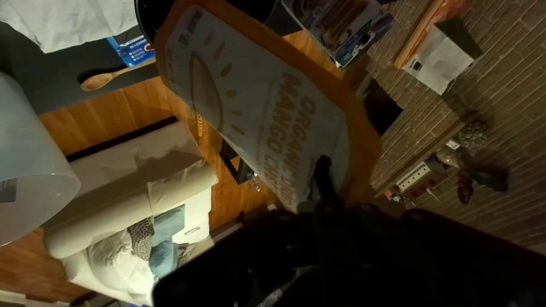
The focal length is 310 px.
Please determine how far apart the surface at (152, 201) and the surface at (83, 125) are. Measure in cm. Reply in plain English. From the surface at (152, 201) to the surface at (83, 125) it is 71.4cm.
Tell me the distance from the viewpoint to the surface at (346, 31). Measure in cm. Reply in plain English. The range from the camera to the surface at (346, 31) is 93.3cm.
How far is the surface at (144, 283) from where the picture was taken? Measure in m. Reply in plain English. Along the camera's viewing axis, the surface at (144, 283) is 2.491m out.
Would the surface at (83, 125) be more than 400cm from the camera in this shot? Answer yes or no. no
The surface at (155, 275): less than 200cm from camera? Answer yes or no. no
